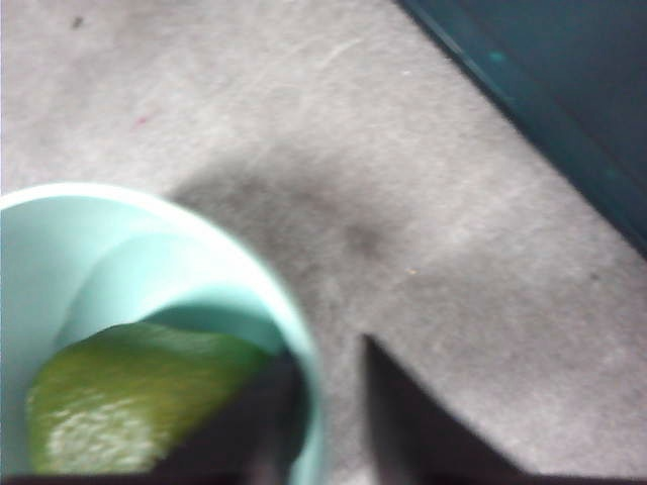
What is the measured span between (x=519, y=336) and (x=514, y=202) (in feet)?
0.144

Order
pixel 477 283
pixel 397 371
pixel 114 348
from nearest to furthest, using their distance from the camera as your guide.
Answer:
pixel 397 371
pixel 114 348
pixel 477 283

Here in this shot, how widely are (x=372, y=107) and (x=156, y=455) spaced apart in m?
0.118

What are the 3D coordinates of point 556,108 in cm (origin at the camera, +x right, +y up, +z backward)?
(6.8, 4.0, -13.9)

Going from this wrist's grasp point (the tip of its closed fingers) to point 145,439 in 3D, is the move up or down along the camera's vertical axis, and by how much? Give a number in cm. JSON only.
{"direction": "down", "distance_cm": 1.8}

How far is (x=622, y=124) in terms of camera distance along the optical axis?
0.449ft

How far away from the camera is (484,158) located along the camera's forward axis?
5.78 inches

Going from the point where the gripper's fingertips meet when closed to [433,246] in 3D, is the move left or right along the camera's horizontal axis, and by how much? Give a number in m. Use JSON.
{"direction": "right", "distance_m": 0.033}

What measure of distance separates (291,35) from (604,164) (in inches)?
4.22

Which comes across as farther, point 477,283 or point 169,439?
point 477,283

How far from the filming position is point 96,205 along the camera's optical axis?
117 mm

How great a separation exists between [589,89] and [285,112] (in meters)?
0.095

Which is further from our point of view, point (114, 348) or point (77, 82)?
point (77, 82)

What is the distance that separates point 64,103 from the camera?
0.553 ft

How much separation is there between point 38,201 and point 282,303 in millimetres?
65

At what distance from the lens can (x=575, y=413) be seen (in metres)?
0.148

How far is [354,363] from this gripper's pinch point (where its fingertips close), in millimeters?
38

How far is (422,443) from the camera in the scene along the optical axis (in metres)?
0.073

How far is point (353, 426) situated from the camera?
160mm

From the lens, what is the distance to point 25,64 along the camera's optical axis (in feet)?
0.558

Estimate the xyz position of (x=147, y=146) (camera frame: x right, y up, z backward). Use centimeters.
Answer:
(-6.6, 3.4, -16.5)

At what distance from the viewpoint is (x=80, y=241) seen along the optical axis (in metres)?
0.138

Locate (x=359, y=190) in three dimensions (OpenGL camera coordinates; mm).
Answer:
(9, 17, -154)

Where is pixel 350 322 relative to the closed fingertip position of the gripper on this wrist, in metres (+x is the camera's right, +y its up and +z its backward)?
(0.005, 0.001, -0.034)

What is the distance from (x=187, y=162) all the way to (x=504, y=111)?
0.108m

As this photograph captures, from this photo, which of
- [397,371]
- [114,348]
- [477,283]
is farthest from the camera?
[477,283]

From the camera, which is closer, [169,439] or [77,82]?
[169,439]
